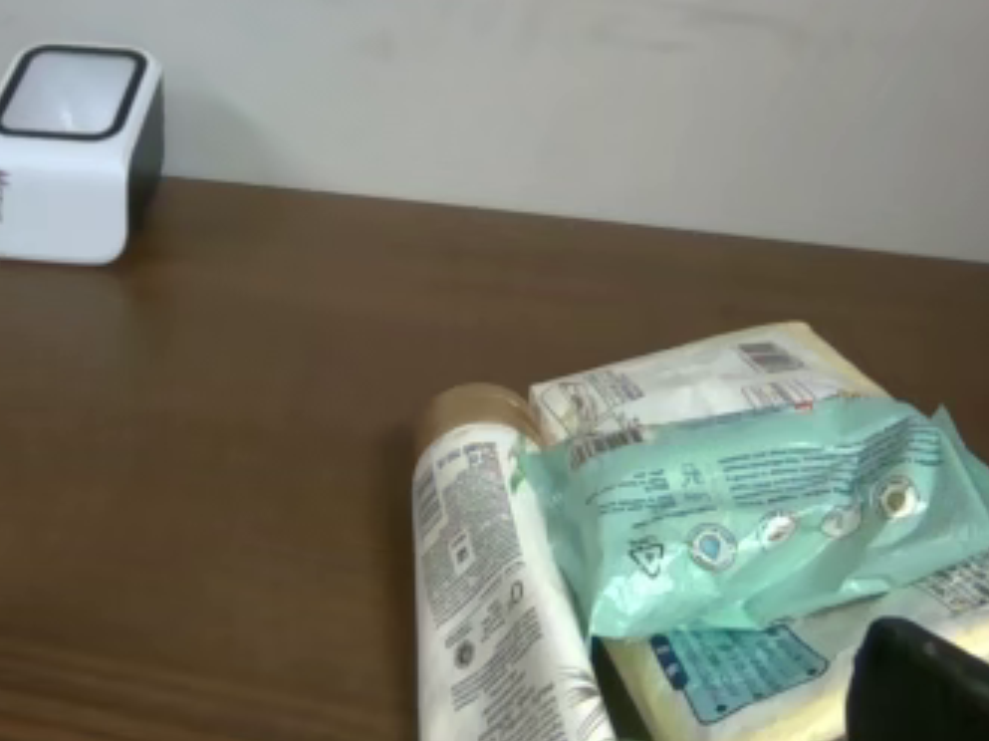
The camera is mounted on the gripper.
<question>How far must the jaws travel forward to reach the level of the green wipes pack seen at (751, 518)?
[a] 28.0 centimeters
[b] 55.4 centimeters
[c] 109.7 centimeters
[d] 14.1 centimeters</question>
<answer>d</answer>
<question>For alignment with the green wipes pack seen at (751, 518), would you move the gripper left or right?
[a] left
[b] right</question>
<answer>b</answer>
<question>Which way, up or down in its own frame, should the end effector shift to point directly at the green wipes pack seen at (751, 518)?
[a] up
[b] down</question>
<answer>b</answer>
